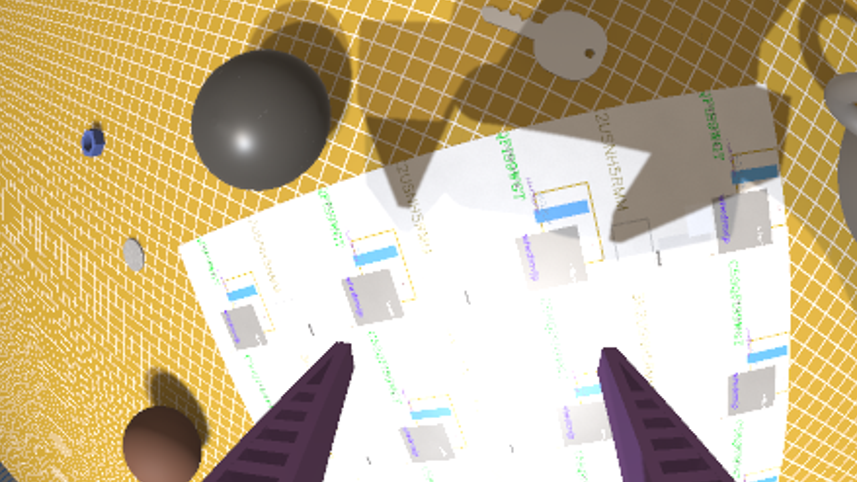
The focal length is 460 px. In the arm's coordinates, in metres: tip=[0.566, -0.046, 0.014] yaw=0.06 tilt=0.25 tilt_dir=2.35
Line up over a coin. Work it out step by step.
Coin: pixel (133, 254)
Where the gripper would land: (500, 293)
Error right in the picture ≈ -0.223 m
Error up in the picture ≈ 0.007 m
Picture right, in the arm's axes = (cos(yaw), sin(yaw)) = (cos(0.06), sin(0.06)) = (0.998, 0.060)
Picture up, in the arm's axes = (-sin(yaw), cos(yaw)) = (-0.060, 0.998)
Move = error right × picture right + error up × picture up = -0.223 × (0.998, 0.060) + 0.007 × (-0.060, 0.998) = (-0.223, -0.006) m
Goal = tip + move = (0.566, -0.046) + (-0.223, -0.006) = (0.343, -0.052) m
Distance to move = √((-0.223)² + (-0.006)²) = 0.223 m
Already lined up (within 0.02 m)? 0.223 ≥ 0.02, so no
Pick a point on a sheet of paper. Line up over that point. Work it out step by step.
Sheet of paper: pixel (522, 311)
Where the gripper would land: (500, 293)
Error right in the picture ≈ 0.010 m
Error up in the picture ≈ -0.008 m
Picture right, in the arm's axes = (cos(yaw), sin(yaw)) = (cos(0.06), sin(0.06)) = (0.998, 0.060)
Picture up, in the arm's axes = (-sin(yaw), cos(yaw)) = (-0.060, 0.998)
Move = error right × picture right + error up × picture up = 0.010 × (0.998, 0.060) + (-0.008) × (-0.060, 0.998) = (0.010, -0.007) m
Goal = tip + move = (0.566, -0.046) + (0.010, -0.007) = (0.576, -0.053) m
Distance to move = √(0.010² + (-0.007)²) = 0.012 m
Already lined up (within 0.02 m)? 0.012 < 0.02, so yes
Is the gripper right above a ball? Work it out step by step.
Ball: pixel (260, 120)
Where the gripper would land: (500, 293)
Error right in the picture ≈ -0.077 m
Error up in the picture ≈ 0.074 m
Picture right, in the arm's axes = (cos(yaw), sin(yaw)) = (cos(0.06), sin(0.06)) = (0.998, 0.060)
Picture up, in the arm's axes = (-sin(yaw), cos(yaw)) = (-0.060, 0.998)
Move = error right × picture right + error up × picture up = -0.077 × (0.998, 0.060) + 0.074 × (-0.060, 0.998) = (-0.081, 0.069) m
Goal = tip + move = (0.566, -0.046) + (-0.081, 0.069) = (0.485, 0.023) m
Distance to move = √((-0.081)² + 0.069²) = 0.106 m
Lined up (within 0.02 m)? 0.106 ≥ 0.02, so no
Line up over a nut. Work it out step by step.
Nut: pixel (92, 143)
Where the gripper would land: (500, 293)
Error right in the picture ≈ -0.245 m
Error up in the picture ≈ 0.079 m
Picture right, in the arm's axes = (cos(yaw), sin(yaw)) = (cos(0.06), sin(0.06)) = (0.998, 0.060)
Picture up, in the arm's axes = (-sin(yaw), cos(yaw)) = (-0.060, 0.998)
Move = error right × picture right + error up × picture up = -0.245 × (0.998, 0.060) + 0.079 × (-0.060, 0.998) = (-0.249, 0.064) m
Goal = tip + move = (0.566, -0.046) + (-0.249, 0.064) = (0.317, 0.018) m
Distance to move = √((-0.249)² + 0.064²) = 0.257 m
Already lined up (within 0.02 m)? 0.257 ≥ 0.02, so no
